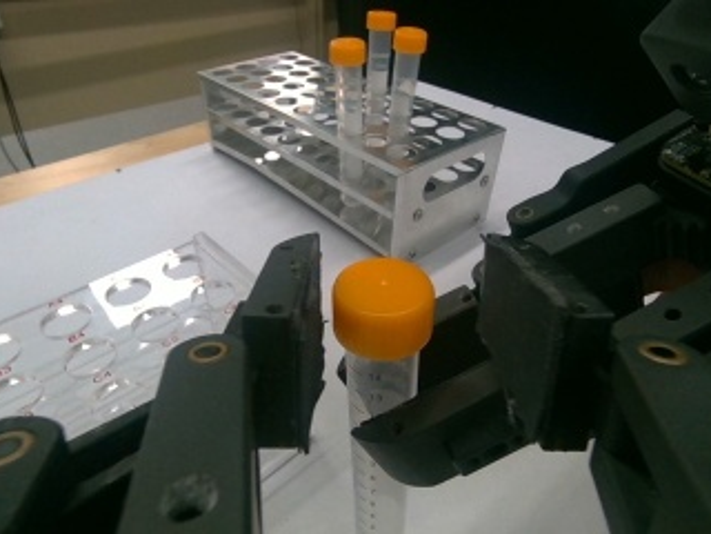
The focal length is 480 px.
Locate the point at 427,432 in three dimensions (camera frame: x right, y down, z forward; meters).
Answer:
(0.015, 0.034, 0.099)

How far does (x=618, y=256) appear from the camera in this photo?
12.9cm

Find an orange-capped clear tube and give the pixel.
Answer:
(383, 368)

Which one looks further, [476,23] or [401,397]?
[476,23]

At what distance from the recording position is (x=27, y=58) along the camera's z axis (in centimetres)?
125.4

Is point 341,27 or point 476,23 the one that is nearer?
point 476,23

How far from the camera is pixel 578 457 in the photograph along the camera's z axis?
21.1cm

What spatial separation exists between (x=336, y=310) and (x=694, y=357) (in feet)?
0.186

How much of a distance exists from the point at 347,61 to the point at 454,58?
107.2 cm

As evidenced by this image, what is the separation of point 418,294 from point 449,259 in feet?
0.788

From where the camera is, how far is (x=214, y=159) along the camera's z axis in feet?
1.428

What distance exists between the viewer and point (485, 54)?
1.159 m

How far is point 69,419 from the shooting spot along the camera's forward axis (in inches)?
5.60

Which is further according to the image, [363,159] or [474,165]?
[474,165]

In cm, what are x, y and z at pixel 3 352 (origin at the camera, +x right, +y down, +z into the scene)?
(-12.0, 2.9, 16.2)

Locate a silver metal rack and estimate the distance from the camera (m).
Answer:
(372,167), 0.301 m

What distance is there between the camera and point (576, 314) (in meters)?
0.066

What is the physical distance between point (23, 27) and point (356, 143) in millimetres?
1366

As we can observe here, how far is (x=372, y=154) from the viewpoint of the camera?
286 mm
